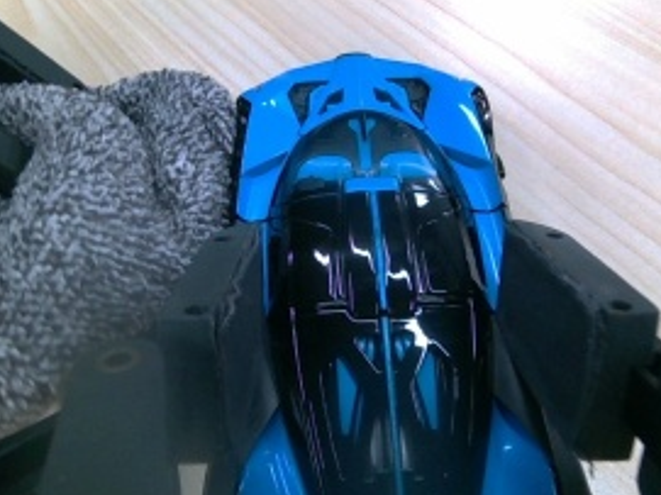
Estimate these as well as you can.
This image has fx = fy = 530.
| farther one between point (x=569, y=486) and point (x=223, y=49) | point (x=223, y=49) |
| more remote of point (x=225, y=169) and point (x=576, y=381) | point (x=225, y=169) |
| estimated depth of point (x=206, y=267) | 7.7 centimeters |
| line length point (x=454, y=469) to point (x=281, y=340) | 3.6 centimeters |
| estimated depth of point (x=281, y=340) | 8.8 centimeters |
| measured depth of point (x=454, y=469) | 8.9 centimeters |
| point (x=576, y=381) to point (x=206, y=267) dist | 5.3 centimeters |
